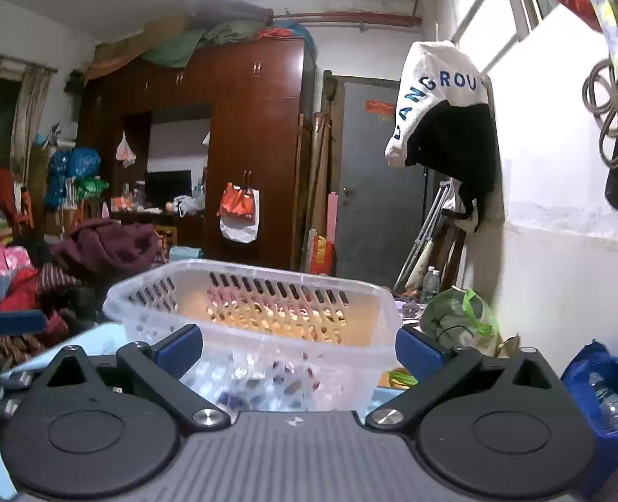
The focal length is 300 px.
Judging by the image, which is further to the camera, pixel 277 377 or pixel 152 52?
pixel 152 52

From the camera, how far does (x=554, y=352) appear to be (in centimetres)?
56.9

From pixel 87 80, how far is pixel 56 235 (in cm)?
190.7

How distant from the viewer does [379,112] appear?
2.439 meters

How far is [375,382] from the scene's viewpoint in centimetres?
24.0

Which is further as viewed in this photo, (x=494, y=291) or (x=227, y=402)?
(x=494, y=291)

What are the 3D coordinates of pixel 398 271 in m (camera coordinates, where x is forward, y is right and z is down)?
(2.626, 0.792, 0.178)

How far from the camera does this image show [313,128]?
2.615m

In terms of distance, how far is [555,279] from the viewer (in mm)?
623

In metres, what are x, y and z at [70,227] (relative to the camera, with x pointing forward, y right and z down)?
(2.307, -2.341, -0.239)

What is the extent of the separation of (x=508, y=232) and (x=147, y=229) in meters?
1.371

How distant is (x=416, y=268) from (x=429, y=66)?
1120 mm

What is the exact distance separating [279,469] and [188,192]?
304.0 centimetres

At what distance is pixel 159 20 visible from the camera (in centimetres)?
229.8

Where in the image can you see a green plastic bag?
(459,317)

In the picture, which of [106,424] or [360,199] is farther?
[360,199]

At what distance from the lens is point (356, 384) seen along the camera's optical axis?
0.755 ft

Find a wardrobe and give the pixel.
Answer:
(254,145)

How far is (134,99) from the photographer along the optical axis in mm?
2467
